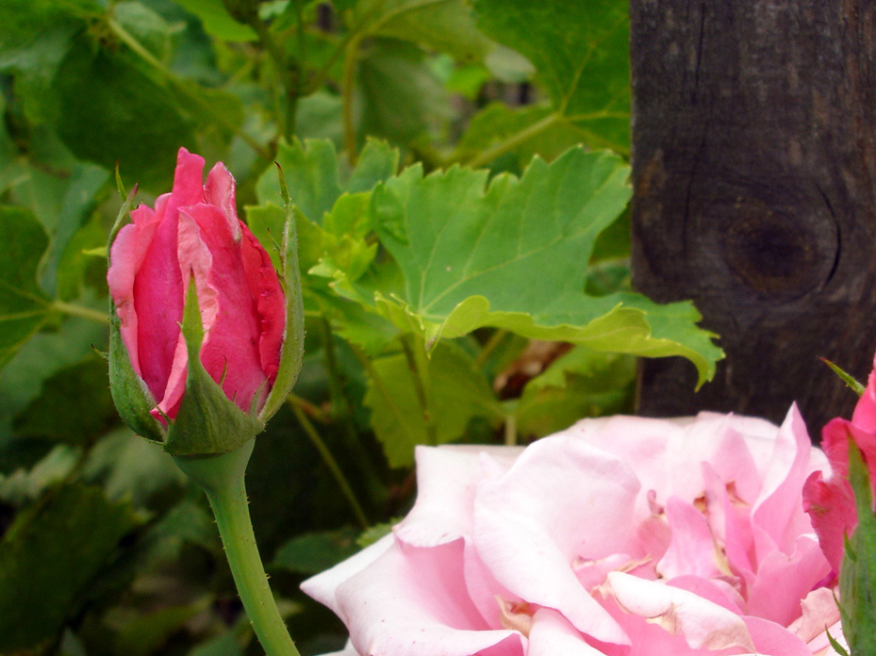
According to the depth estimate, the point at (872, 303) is 0.291m from the camera.
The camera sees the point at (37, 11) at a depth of 0.333m.
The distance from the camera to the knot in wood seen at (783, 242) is 0.284m.
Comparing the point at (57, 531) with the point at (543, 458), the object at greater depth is the point at (57, 531).
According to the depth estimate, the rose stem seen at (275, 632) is 0.194m from the camera.
